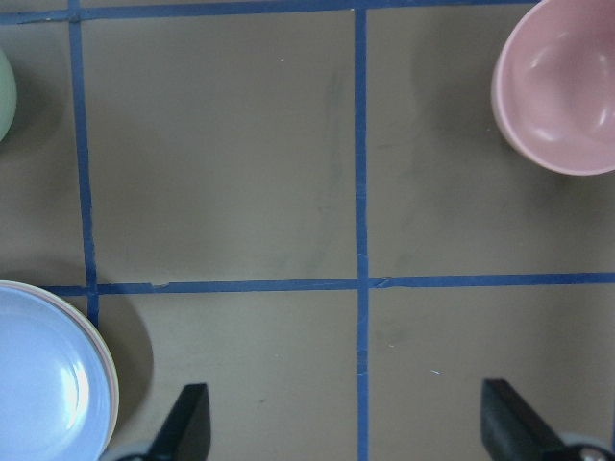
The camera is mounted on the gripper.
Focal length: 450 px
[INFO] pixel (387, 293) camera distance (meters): 0.401
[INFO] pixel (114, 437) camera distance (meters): 0.420
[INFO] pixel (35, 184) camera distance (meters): 0.397
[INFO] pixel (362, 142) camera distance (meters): 0.388
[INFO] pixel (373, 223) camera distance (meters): 0.396
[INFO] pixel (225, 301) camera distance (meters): 0.405
